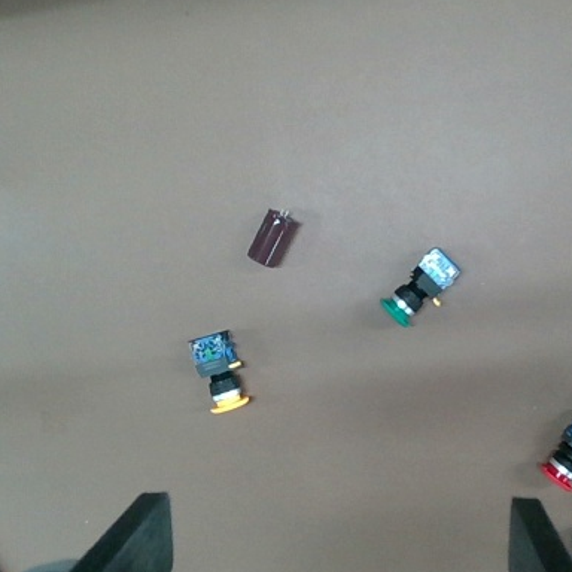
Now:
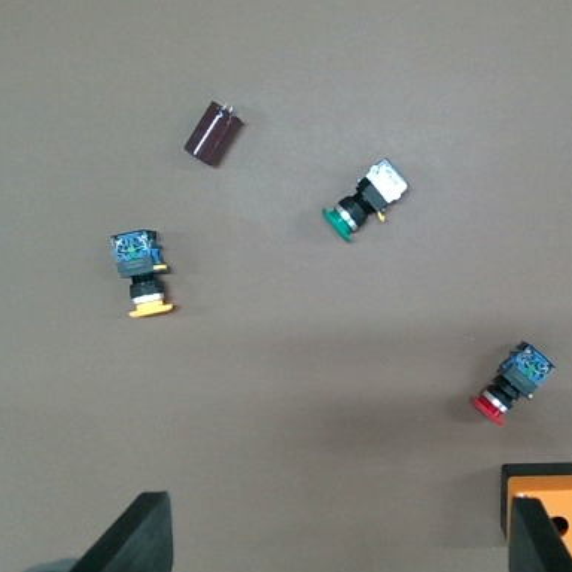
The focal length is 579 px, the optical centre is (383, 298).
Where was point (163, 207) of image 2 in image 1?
[232, 308]
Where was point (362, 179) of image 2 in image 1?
[415, 268]
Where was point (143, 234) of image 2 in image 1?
[217, 337]
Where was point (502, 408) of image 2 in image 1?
[570, 476]
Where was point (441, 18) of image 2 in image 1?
[478, 107]
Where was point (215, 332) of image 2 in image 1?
[289, 419]
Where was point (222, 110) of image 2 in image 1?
[279, 217]
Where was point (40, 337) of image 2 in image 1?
[133, 433]
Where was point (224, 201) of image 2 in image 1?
[287, 298]
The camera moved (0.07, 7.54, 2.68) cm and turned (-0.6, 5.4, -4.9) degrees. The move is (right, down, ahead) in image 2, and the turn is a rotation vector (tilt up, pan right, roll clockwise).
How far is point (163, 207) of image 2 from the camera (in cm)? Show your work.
Match in image 1: (232, 308)
Lens distortion: small
With the camera's turn undone = (232, 308) rotated by (0.6, -5.4, 4.9) degrees = (172, 286)
Parallax in y = 286 - 207 = 79 px
Pixels from centre = 286 - 298 = -12 px
Depth = (focal length * move down - pixels from centre * move ahead) / parallax = (579 * 7.54 - (-12) * 2.68) / 79 = (4365.66 - (-32.16)) / 79 = 4397.82 / 79 = 55.7 cm
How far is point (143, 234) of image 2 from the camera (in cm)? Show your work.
Match in image 1: (217, 337)
Lens distortion: small
With the camera's turn undone = (217, 337) rotated by (0.6, -5.4, 4.9) degrees = (154, 315)
Parallax in y = 315 - 234 = 81 px
Pixels from centre = 315 - 298 = 17 px
Depth = (focal length * move down - pixels from centre * move ahead) / parallax = (579 * 7.54 - 17 * 2.68) / 81 = (4365.66 - 45.56) / 81 = 4320.1 / 81 = 53.3 cm
